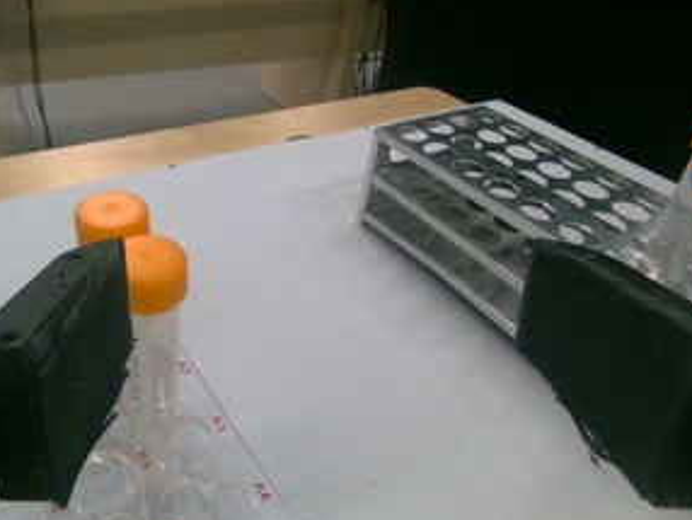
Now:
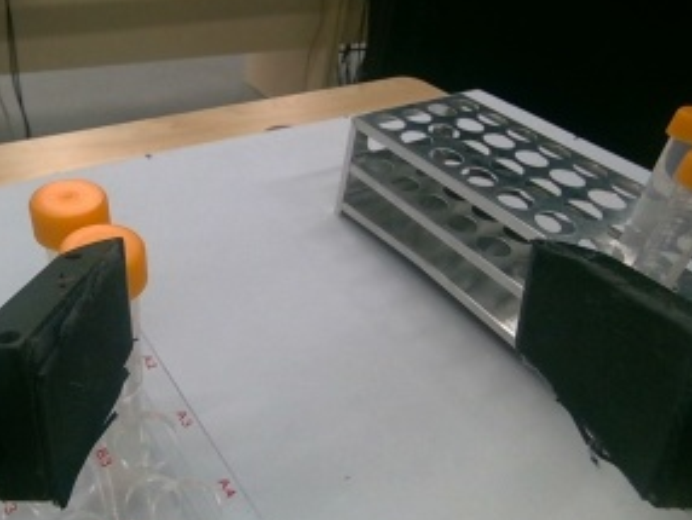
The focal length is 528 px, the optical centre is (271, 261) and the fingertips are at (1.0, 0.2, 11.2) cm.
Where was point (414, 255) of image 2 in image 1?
[436, 265]
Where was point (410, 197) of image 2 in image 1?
[431, 207]
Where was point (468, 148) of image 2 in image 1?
[491, 160]
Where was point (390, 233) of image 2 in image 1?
[412, 243]
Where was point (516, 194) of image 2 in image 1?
[539, 206]
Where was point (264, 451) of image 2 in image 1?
[291, 456]
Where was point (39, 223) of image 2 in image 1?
[85, 234]
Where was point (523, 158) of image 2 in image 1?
[546, 170]
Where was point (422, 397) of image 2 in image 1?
[445, 406]
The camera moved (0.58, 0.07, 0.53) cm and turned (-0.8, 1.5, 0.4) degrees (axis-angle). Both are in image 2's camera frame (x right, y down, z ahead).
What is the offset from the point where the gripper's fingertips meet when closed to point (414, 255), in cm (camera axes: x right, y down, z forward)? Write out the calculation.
In image 1: (436, 265)
Lens distortion: small
Corrected for the turn = (436, 265) rotated by (0.8, -1.5, -0.4) degrees = (421, 257)
Disparity in x = 421 - 414 = 7 px, too small to triangulate
Estimated depth ≈ 31.3 cm
Right of the camera = (x - centre x) × depth / focal length = (414 - 271) × 31.3 / 528 = 8.5 cm
Down from the camera = (y - centre y) × depth / focal length = (255 - 261) × 31.3 / 528 = -0.4 cm
Offset = (right, down, depth) - fingertips = (8.5, -0.4, 31.3) - (1.0, 0.2, 11.2) = (7.5, -0.6, 20.1) cm
If I closed now, would that point be between the fingertips? no
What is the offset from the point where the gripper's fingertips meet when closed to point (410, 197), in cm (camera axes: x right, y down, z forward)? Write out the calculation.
In image 1: (431, 207)
Lens distortion: small
Corrected for the turn = (431, 207) rotated by (0.8, -1.5, -0.4) degrees = (416, 199)
Disparity in x = 416 - 410 = 6 px, too small to triangulate
Estimated depth ≈ 31.1 cm
Right of the camera = (x - centre x) × depth / focal length = (410 - 271) × 31.1 / 528 = 8.2 cm
Down from the camera = (y - centre y) × depth / focal length = (197 - 261) × 31.1 / 528 = -3.8 cm
Offset = (right, down, depth) - fingertips = (8.2, -3.8, 31.1) - (1.0, 0.2, 11.2) = (7.2, -4.0, 19.9) cm
If I closed now, would that point be between the fingertips? no
